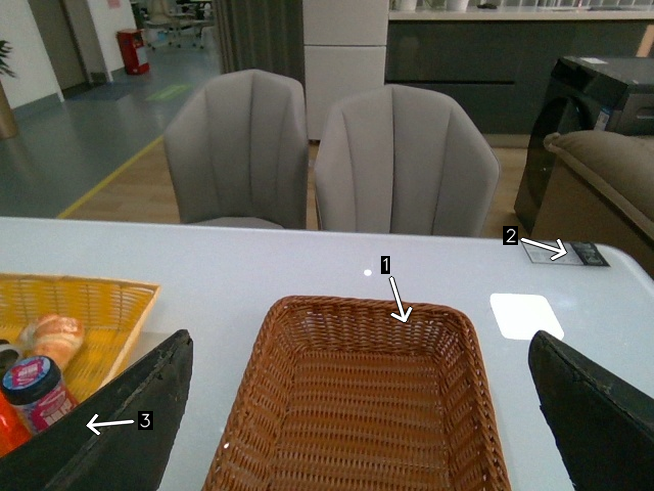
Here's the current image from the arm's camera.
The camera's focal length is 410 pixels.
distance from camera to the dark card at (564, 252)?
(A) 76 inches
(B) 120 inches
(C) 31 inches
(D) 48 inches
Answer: (C)
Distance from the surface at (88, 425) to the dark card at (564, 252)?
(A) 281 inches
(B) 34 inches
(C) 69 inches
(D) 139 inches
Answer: (B)
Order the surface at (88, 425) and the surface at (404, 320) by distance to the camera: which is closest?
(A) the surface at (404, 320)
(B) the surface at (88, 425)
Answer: (B)
